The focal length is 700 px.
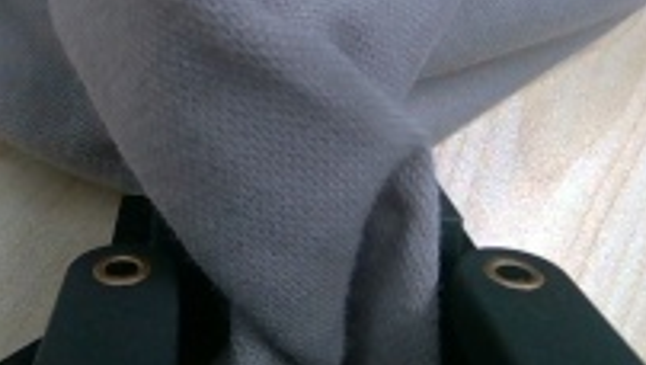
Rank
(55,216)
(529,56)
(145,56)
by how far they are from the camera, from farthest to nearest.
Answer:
(529,56)
(55,216)
(145,56)

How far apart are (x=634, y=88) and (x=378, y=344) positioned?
100 mm

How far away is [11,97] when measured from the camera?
9.1 cm

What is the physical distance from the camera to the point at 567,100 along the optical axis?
0.145 meters

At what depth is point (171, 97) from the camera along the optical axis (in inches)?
2.56

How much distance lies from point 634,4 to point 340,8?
0.293ft

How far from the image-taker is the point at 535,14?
10.8 cm

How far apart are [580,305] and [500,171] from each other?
0.064m

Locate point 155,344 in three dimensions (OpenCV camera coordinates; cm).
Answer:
(-1.5, 1.4, 6.1)

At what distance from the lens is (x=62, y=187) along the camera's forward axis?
0.090 metres

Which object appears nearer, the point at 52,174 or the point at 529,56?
the point at 52,174

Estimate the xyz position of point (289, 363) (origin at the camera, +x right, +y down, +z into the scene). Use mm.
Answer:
(-4, 20, 78)

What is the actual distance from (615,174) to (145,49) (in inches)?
4.14

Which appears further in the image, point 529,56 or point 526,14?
point 529,56

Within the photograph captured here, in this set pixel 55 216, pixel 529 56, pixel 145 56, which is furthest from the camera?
pixel 529 56

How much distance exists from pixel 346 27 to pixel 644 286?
0.280 feet

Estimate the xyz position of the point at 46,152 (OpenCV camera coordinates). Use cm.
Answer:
(-3.7, -0.4, 8.9)

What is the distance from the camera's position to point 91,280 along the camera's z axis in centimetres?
6.9

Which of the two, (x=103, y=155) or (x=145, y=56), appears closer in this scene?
(x=145, y=56)

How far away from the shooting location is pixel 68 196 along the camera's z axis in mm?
89

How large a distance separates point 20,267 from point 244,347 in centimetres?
4.5

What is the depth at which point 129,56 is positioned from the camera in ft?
0.212

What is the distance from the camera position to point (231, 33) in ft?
0.202
